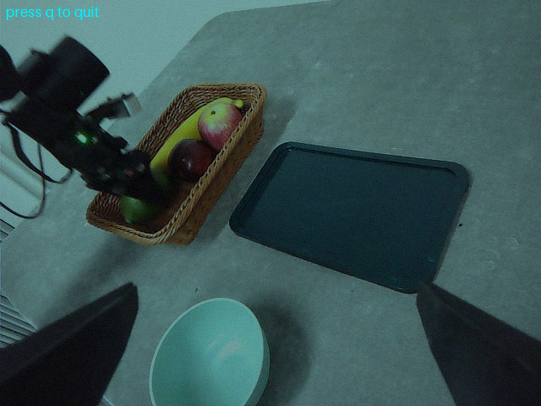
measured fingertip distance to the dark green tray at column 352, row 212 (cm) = 33.7
